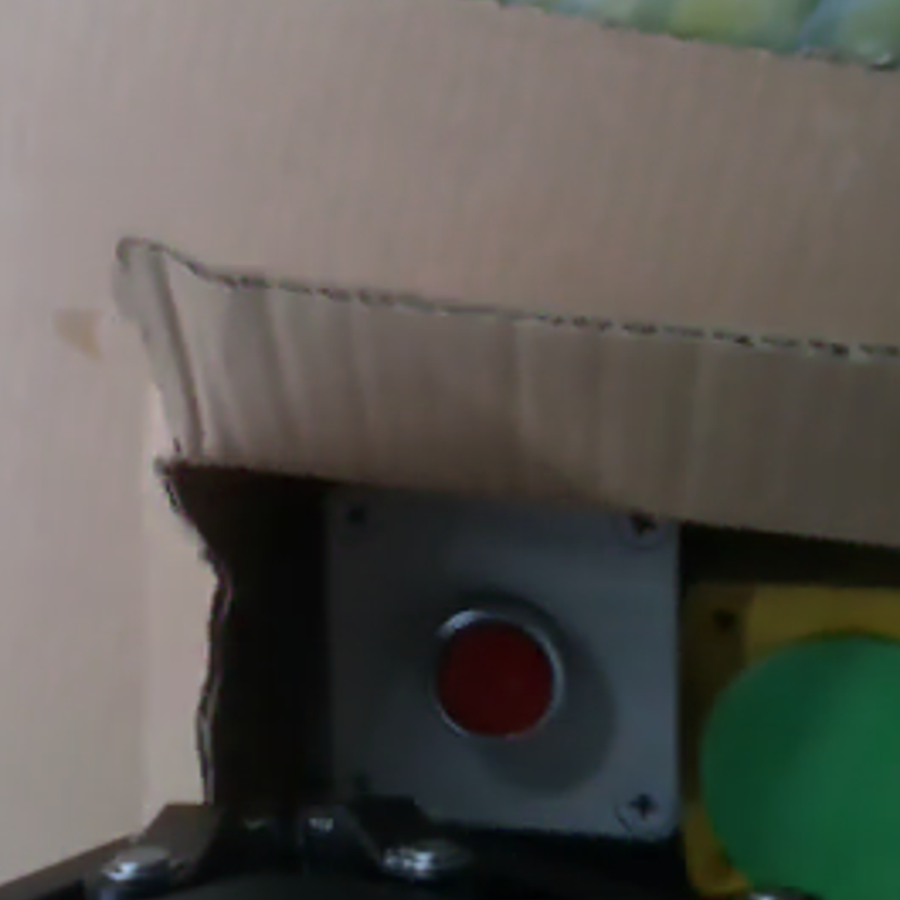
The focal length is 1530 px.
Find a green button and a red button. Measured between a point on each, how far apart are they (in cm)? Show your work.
Green button: at (860, 779), depth ≈ 29.1 cm
Red button: at (497, 663), depth ≈ 29.4 cm
Offset in the image plane ≈ 7.1 cm
Depth offset = 29.4 - 29.1 = 0.3 cm
Straight-line distance = sqrt(offset in the image plane^2 + depth offset^2) = sqrt(7.1^2 + 0.3^2) = 7.1 cm
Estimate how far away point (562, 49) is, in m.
0.376
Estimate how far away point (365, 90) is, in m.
0.389
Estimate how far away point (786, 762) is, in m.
0.295
